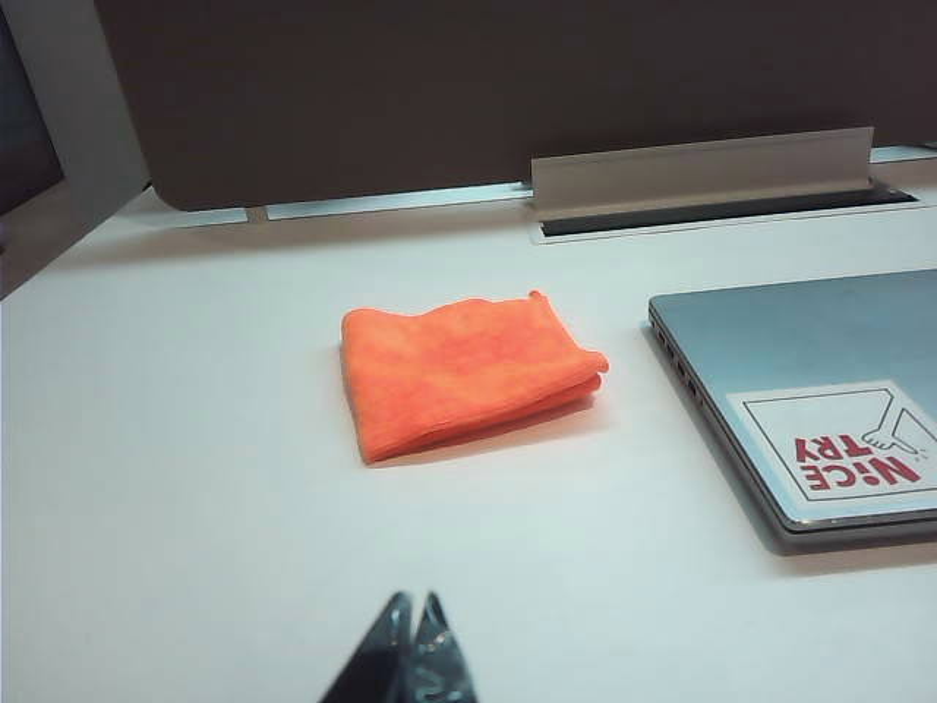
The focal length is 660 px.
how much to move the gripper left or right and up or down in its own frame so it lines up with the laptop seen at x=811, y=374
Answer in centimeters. Right: 19.5 centimeters, down: 11.5 centimeters.
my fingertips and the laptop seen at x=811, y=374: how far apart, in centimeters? Around 34.8 centimeters.
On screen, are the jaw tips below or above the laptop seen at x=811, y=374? Below.
